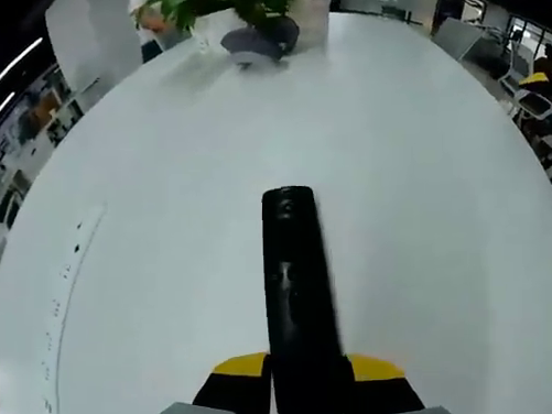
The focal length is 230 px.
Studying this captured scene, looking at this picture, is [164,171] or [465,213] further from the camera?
[164,171]

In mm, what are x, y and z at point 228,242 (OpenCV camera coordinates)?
(-35, 26, 169)

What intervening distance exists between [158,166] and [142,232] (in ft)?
0.283

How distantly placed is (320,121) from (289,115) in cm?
3.8

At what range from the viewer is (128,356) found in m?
0.127

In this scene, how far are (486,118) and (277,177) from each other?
350 millimetres

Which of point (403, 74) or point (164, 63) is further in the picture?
point (164, 63)

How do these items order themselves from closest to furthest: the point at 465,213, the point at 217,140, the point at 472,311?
the point at 472,311, the point at 465,213, the point at 217,140

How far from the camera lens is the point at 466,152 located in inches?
7.66

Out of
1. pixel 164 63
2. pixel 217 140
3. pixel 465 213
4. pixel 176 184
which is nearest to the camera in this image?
pixel 465 213

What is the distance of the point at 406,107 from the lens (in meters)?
0.251

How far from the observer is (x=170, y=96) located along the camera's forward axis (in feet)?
1.207

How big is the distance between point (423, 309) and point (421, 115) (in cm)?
24.1

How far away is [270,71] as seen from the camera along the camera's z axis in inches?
13.95

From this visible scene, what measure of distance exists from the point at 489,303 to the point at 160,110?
1.587 ft

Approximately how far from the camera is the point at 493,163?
7.14 inches

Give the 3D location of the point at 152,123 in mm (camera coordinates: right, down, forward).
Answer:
(-195, -134, 313)

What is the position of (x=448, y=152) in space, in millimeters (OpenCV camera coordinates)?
(182, -66, 196)

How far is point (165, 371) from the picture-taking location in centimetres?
11.9

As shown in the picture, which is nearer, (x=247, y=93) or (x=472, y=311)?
(x=472, y=311)

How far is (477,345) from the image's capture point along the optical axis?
0.092 m

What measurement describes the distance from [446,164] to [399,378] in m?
0.208

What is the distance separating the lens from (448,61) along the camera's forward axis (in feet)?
1.340
